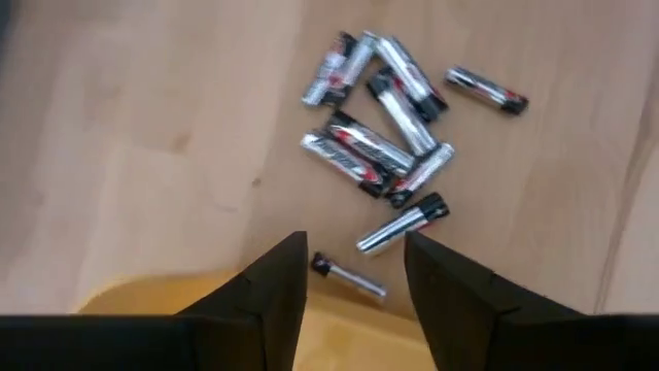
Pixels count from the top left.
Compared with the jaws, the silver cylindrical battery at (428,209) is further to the right in the image.
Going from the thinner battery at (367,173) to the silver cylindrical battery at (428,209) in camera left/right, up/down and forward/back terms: 3.1 centimeters right, 1.8 centimeters down and 0.3 centimeters back.
